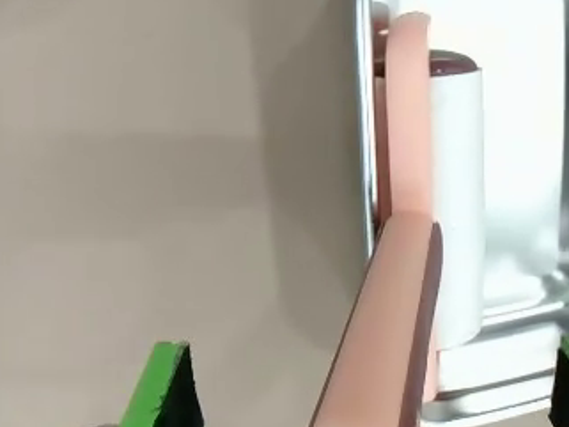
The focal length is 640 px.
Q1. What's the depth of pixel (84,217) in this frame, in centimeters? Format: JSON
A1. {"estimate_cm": 24.3}

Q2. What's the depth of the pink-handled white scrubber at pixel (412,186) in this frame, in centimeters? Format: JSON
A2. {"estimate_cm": 18.8}

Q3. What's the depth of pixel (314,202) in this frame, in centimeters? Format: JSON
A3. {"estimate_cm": 25.2}

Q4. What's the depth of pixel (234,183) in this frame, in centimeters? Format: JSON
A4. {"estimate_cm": 24.6}

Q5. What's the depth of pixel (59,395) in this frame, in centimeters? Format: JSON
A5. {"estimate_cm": 26.7}

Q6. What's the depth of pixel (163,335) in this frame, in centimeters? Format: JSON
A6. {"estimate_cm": 26.3}

